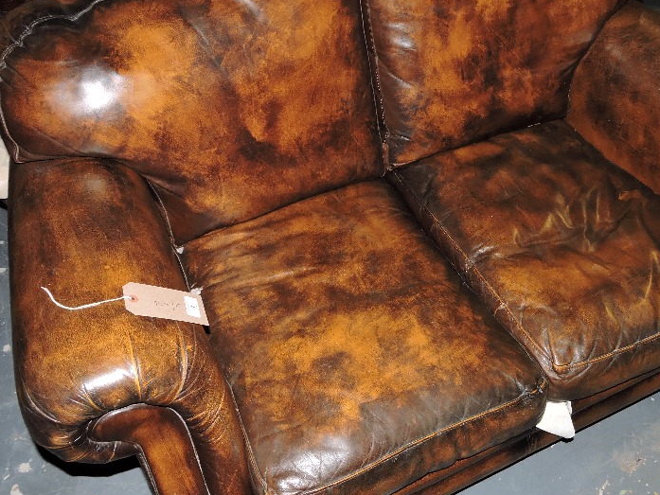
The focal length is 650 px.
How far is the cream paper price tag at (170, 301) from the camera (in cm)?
101.9
